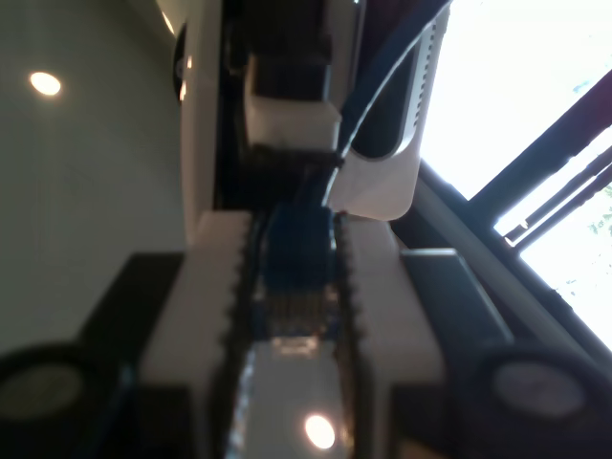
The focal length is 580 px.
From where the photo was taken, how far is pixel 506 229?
113.32 inches

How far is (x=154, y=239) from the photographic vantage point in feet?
7.996

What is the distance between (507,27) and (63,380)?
301.0 centimetres

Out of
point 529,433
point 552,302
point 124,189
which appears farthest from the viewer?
point 552,302

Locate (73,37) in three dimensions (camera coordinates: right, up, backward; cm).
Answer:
(-97.7, 82.8, -248.9)

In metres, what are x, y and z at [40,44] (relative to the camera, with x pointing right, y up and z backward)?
(-1.080, 0.774, -2.411)

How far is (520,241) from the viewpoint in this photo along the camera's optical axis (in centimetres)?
287.2

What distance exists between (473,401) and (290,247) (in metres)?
0.053

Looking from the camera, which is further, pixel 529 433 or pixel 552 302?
pixel 552 302

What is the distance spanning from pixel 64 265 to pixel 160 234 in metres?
0.385

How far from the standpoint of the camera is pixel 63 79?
7.929 feet

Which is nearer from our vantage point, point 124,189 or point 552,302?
point 124,189

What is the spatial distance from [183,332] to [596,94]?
2948mm

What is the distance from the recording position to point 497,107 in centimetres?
279.2

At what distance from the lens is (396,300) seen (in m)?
0.092

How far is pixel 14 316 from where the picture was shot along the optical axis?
2.159 m

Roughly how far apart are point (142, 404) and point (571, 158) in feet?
9.775

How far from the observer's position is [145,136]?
2514 mm

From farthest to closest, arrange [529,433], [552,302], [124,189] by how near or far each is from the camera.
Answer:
[552,302] > [124,189] > [529,433]

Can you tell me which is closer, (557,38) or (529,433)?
(529,433)

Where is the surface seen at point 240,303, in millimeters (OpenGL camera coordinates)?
(-10, -11, -90)

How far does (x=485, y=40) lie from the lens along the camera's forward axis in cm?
277.2

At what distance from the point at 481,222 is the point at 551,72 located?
29.89 inches
